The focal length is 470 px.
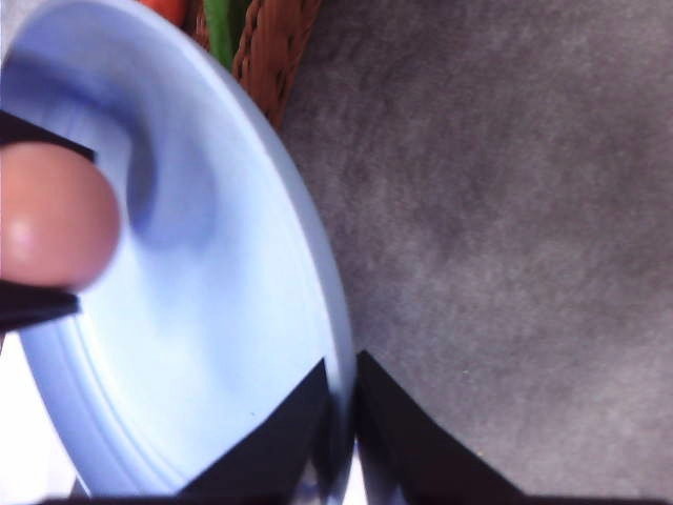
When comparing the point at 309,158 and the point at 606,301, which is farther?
the point at 309,158

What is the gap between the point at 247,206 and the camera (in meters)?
0.136

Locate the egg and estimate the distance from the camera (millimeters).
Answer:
(52,217), 146 millimeters

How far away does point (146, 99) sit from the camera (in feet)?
0.503

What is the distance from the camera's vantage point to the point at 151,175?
0.171m

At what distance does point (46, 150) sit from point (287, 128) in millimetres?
155

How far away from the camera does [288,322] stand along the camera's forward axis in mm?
134

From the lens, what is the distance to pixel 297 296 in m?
0.127

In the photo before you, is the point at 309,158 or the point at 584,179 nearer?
the point at 584,179

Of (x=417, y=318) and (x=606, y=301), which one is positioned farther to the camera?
(x=417, y=318)

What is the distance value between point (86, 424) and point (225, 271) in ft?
0.377

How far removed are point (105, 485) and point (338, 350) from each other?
0.516ft

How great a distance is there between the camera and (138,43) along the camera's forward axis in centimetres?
13.4

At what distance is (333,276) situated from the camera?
0.319 feet

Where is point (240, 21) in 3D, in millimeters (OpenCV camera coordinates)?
(-59, -129, 269)

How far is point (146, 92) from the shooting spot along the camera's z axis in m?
0.151

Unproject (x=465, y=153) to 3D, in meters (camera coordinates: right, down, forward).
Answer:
(0.056, -0.046, 0.223)

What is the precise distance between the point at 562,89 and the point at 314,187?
5.37 inches
